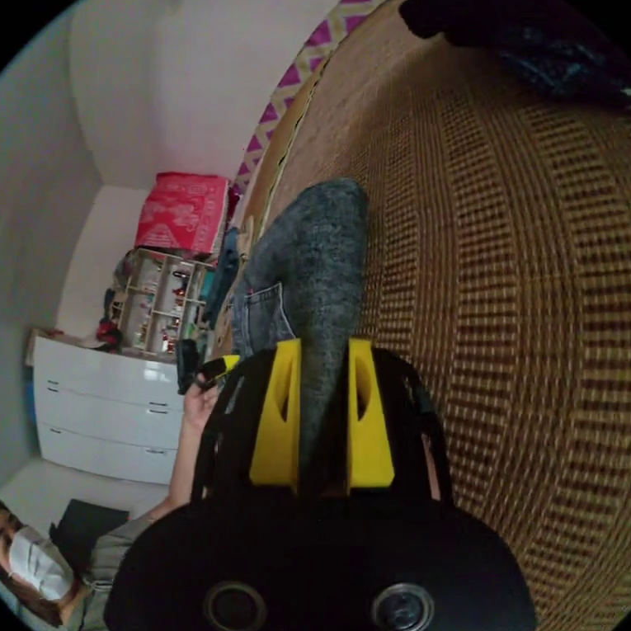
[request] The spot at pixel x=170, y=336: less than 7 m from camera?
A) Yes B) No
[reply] A) Yes
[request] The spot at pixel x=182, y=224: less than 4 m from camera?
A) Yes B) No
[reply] A) Yes
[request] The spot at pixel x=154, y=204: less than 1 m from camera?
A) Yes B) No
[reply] B) No
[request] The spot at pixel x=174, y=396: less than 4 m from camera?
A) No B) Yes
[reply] B) Yes
